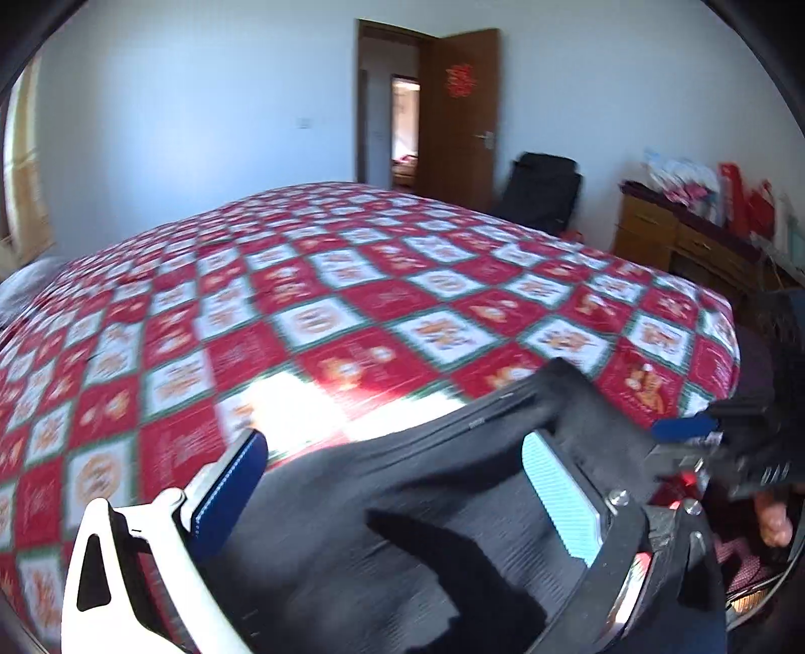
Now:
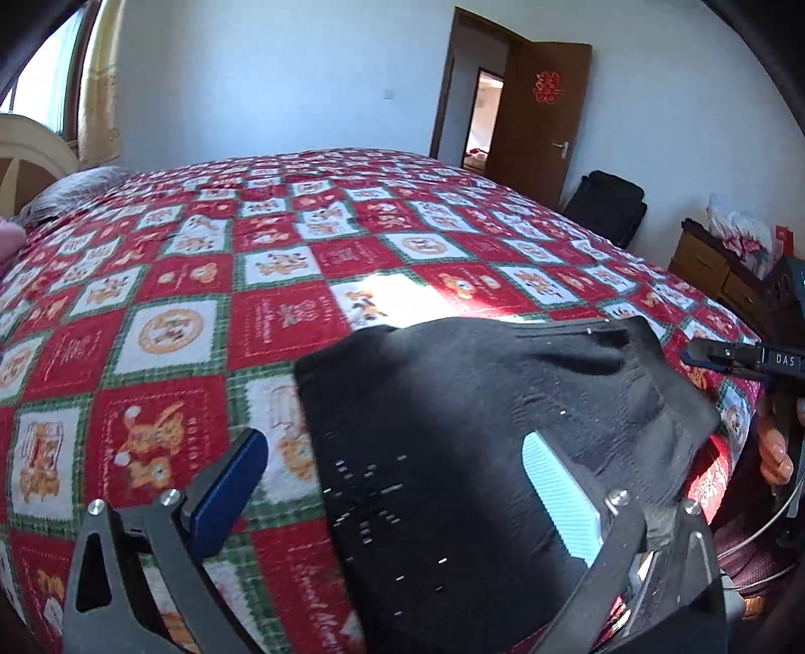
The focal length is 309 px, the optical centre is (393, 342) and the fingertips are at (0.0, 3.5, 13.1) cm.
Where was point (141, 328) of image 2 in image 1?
[76, 480]
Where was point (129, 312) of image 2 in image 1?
[65, 461]
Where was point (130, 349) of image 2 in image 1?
[73, 502]
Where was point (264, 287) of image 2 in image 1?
[164, 416]
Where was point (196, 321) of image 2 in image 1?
[115, 467]
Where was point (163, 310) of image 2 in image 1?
[89, 458]
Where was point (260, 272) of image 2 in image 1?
[161, 396]
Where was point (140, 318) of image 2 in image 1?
[74, 468]
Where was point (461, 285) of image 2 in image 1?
[345, 372]
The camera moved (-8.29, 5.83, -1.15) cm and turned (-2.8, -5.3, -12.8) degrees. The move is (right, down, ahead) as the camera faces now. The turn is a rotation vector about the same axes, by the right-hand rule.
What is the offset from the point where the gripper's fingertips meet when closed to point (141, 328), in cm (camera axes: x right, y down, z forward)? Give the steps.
In image 1: (76, 480)
Lens distortion: too large to triangulate
Estimated depth: about 17.4 cm
Right of the camera: about -18.9 cm
Down from the camera: about -1.1 cm
From the fingertips = (right, down, depth) - fingertips = (-18.9, -1.1, 17.4) - (0.0, 3.5, 13.1) = (-18.9, -4.6, 4.3) cm
Between the fingers? no
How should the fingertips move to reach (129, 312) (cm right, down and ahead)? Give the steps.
In image 1: (65, 461)
Lens distortion: too large to triangulate
Estimated depth: about 18.4 cm
Right of the camera: about -21.8 cm
Down from the camera: about -2.5 cm
From the fingertips = (right, down, depth) - fingertips = (-21.8, -2.5, 18.4) - (0.0, 3.5, 13.1) = (-21.8, -6.0, 5.3) cm
Between the fingers? no
